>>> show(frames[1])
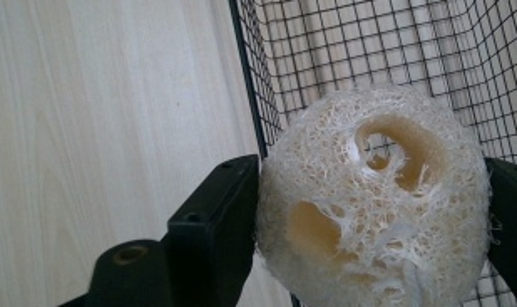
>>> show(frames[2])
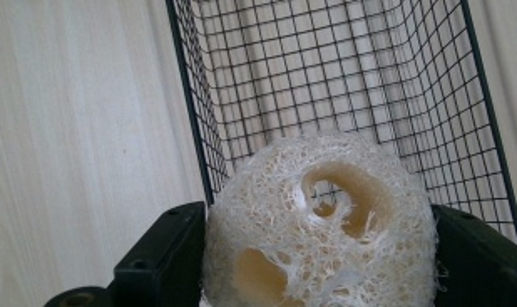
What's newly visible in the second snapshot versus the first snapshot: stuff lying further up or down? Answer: Up
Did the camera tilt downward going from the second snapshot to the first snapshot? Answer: Yes
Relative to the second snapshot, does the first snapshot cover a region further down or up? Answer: Down
